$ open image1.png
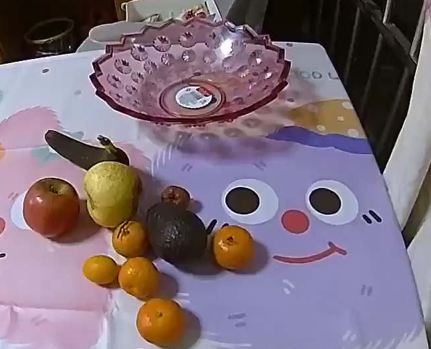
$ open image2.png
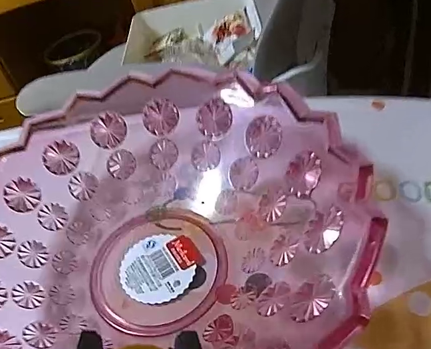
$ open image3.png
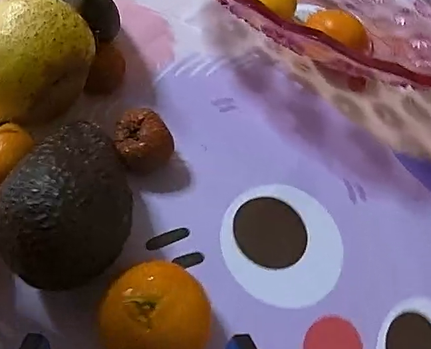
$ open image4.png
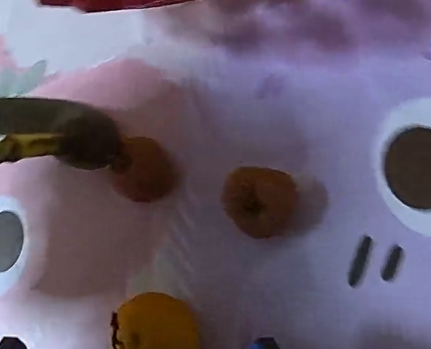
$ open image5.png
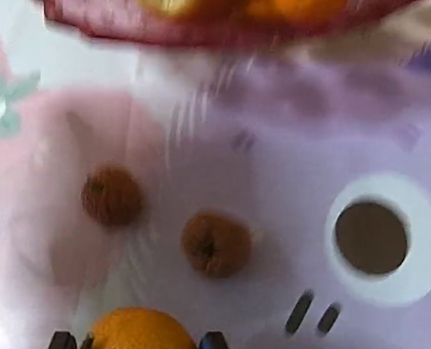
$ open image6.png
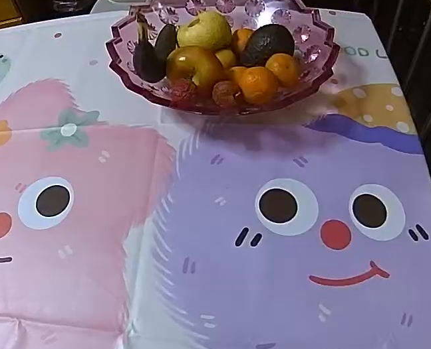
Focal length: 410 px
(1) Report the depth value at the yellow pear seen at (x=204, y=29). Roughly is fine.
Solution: 49 cm
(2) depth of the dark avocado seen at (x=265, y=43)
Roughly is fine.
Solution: 48 cm
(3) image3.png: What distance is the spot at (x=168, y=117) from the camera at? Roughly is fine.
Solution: 24 cm
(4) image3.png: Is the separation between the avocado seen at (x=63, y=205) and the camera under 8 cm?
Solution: no
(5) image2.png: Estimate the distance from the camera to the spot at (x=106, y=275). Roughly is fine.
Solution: 28 cm
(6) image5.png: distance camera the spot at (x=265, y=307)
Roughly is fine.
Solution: 19 cm
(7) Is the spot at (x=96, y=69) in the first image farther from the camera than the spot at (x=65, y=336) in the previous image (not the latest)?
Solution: yes
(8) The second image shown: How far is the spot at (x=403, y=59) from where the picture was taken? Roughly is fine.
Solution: 73 cm
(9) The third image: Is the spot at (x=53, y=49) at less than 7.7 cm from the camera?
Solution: no
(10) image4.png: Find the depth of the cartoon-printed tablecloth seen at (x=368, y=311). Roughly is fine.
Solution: 16 cm
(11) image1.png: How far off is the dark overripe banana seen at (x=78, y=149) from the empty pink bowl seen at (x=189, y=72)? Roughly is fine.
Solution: 24 cm
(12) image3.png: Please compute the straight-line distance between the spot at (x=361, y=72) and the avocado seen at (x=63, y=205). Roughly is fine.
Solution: 18 cm
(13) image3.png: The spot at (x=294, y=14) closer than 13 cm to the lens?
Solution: no
